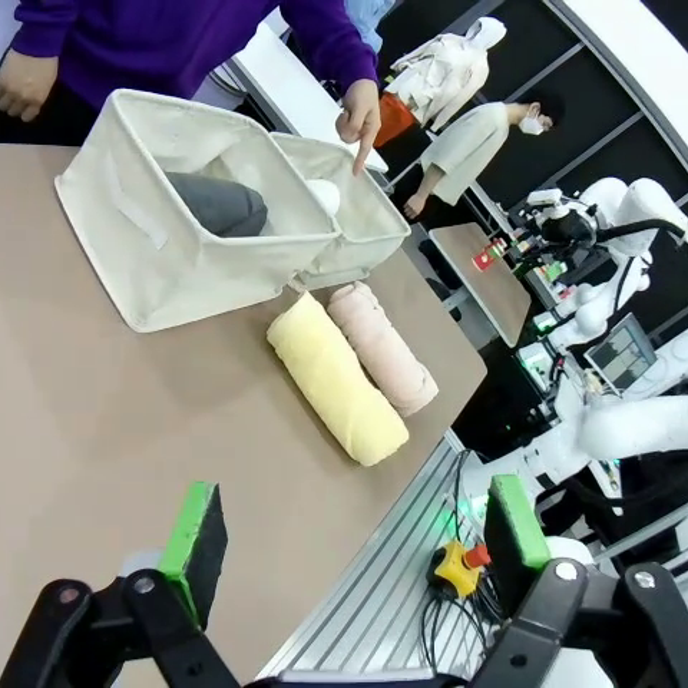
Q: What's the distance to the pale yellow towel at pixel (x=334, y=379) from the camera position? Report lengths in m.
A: 0.60 m
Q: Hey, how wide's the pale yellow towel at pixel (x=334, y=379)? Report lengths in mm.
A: 75 mm
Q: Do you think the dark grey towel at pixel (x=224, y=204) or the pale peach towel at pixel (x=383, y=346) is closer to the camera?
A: the dark grey towel
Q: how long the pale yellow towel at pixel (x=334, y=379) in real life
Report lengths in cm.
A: 21 cm
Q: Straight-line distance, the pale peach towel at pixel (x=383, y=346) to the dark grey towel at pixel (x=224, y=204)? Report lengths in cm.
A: 30 cm
